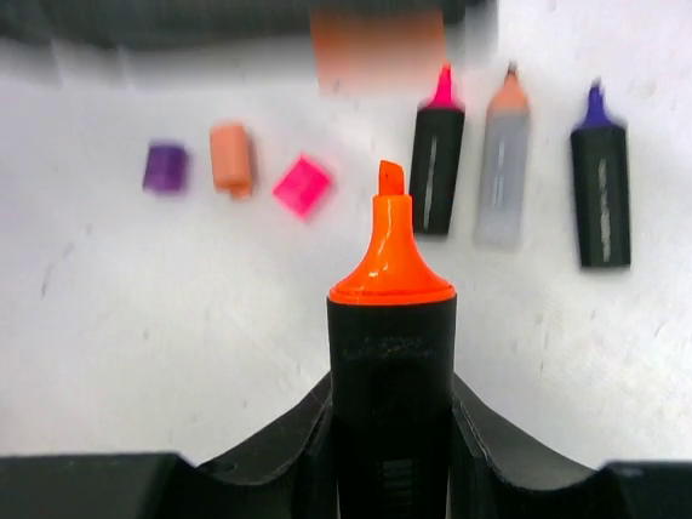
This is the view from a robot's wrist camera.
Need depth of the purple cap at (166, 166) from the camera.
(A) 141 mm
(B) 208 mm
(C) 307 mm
C

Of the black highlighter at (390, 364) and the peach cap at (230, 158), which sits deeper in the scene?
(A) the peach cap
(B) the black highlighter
A

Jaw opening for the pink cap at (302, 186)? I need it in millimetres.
25 mm

